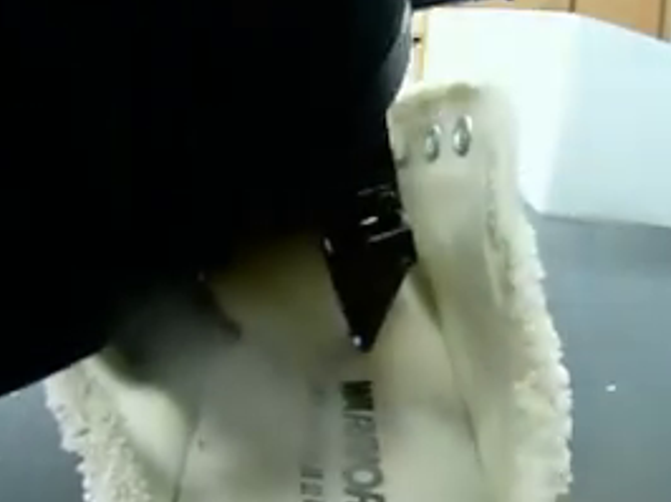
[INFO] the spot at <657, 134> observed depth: 0.33 m.
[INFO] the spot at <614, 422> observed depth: 0.16 m.
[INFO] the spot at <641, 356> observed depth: 0.20 m.
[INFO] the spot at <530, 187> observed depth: 0.37 m.
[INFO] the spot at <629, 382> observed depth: 0.18 m.
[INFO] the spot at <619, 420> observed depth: 0.16 m.
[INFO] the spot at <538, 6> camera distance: 1.31 m.
